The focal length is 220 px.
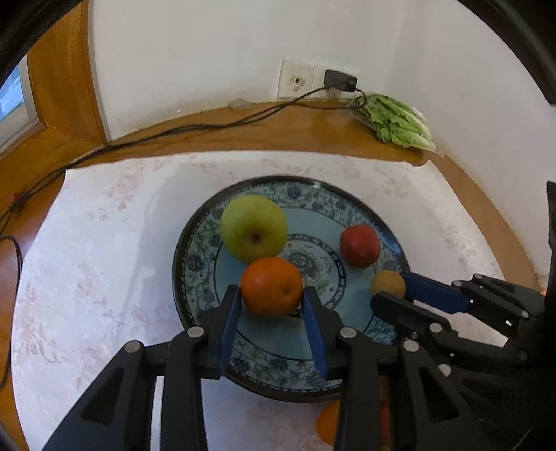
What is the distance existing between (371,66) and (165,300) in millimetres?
696

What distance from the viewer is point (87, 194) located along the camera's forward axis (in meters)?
0.165

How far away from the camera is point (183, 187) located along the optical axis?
19.5 cm

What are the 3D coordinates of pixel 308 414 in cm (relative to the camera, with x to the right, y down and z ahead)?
(2.0, 11.4, 9.1)

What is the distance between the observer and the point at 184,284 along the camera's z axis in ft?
0.385

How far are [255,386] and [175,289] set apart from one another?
0.070 meters

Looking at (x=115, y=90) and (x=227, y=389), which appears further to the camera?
(x=115, y=90)

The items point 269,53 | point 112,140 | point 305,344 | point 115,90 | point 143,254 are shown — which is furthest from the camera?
point 269,53

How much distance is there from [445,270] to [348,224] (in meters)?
0.130

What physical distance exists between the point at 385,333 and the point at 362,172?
0.202 meters

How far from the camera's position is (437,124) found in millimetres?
451

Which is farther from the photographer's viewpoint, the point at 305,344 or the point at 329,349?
the point at 305,344

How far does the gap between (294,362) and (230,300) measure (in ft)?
0.183

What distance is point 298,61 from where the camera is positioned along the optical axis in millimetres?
346

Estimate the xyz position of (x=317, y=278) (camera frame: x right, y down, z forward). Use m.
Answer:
(0.028, 0.038, 0.150)

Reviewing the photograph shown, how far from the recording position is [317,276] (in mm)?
150

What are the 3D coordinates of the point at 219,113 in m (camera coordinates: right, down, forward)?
(-0.098, -0.194, 0.325)

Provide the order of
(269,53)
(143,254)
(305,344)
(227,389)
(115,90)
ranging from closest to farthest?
(227,389)
(305,344)
(143,254)
(115,90)
(269,53)

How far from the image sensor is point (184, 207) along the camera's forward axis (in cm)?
17.7

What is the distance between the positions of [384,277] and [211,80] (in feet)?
1.225

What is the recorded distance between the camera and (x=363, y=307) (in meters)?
0.139

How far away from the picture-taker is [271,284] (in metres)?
0.106

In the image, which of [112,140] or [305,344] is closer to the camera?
[305,344]
